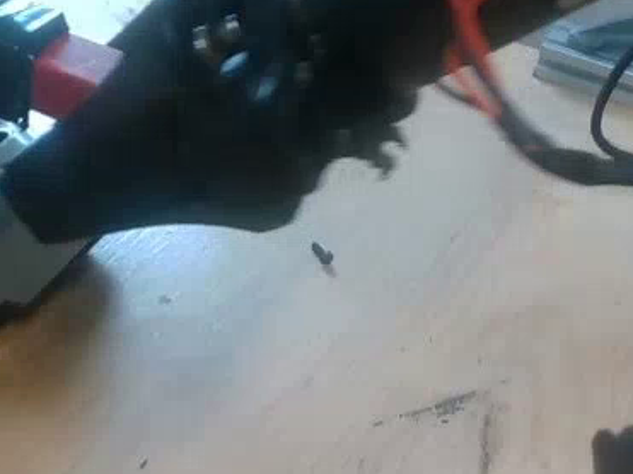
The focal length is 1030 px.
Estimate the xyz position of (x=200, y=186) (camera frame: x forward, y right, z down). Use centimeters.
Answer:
(24.9, -2.8, -1.2)

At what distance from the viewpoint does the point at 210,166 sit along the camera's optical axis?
0.801 ft

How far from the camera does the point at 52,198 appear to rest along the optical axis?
255 mm

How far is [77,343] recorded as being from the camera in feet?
1.302

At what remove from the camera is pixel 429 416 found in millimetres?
400

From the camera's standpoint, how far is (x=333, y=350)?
0.419 m

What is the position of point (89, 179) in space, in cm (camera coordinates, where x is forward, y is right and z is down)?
(25.2, -5.6, -1.4)

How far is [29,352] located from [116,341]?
3.4 centimetres

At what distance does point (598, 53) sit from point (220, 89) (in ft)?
1.379

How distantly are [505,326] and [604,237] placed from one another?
0.092 meters

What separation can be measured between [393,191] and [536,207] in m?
0.072

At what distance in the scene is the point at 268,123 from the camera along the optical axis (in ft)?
0.759

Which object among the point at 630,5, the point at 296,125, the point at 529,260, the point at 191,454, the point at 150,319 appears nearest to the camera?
the point at 296,125

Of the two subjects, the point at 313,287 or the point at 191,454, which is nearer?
the point at 191,454

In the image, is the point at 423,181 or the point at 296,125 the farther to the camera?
the point at 423,181

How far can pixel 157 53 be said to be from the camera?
24.8 centimetres

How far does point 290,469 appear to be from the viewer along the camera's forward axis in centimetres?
36.8
